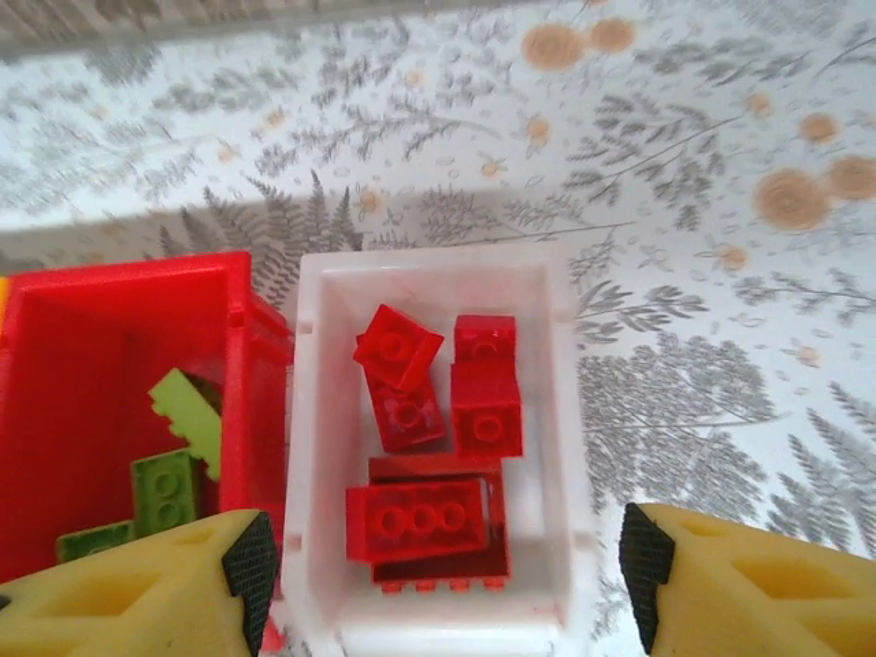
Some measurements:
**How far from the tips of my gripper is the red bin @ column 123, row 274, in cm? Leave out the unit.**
22.5

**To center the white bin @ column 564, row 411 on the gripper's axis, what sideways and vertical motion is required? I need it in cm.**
right by 4.9, then down by 4.9

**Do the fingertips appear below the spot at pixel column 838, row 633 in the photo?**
no

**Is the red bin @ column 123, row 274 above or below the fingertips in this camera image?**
above

